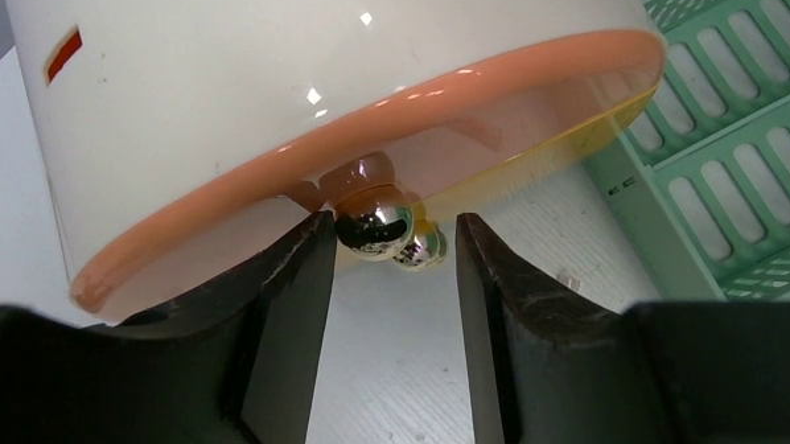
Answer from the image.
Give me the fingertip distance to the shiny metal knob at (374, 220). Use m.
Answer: About 0.006 m.
